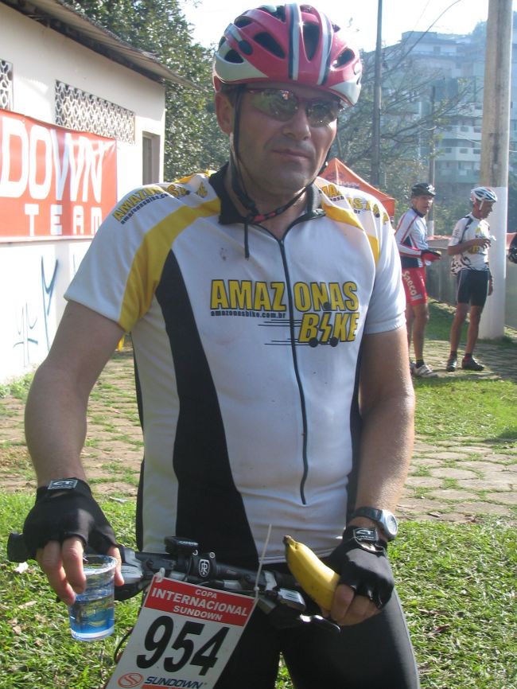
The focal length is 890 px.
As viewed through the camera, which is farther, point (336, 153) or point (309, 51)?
point (336, 153)

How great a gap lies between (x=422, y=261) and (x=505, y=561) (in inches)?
235

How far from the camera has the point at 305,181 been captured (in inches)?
88.4

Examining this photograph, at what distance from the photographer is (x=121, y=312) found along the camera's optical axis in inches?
81.4

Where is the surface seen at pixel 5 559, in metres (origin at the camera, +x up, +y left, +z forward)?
(-1.06, 1.25, 4.41)

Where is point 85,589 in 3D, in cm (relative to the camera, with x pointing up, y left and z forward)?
(-47, 33, 169)

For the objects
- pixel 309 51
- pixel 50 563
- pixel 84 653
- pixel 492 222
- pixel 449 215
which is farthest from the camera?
pixel 449 215

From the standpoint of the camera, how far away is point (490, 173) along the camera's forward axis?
47.4ft

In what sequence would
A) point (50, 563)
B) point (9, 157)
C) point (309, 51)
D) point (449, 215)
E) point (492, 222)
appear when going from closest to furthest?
point (50, 563)
point (309, 51)
point (9, 157)
point (492, 222)
point (449, 215)

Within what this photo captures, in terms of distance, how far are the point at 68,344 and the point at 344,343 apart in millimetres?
696

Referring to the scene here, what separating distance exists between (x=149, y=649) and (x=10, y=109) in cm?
810

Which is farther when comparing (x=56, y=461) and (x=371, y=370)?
(x=371, y=370)

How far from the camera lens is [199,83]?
2036cm

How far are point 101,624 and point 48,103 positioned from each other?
30.4 feet

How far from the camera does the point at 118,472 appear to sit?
639 cm

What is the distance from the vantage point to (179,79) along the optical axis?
14141 millimetres

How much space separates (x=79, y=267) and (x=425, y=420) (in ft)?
22.3

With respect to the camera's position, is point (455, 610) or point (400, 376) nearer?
point (400, 376)

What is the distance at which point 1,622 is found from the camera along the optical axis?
3807 mm

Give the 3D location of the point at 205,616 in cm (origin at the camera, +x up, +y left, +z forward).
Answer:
(-58, 11, 190)

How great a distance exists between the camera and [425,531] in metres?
5.27

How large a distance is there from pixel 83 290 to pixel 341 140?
39.3m

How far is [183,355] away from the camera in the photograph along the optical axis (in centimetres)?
212
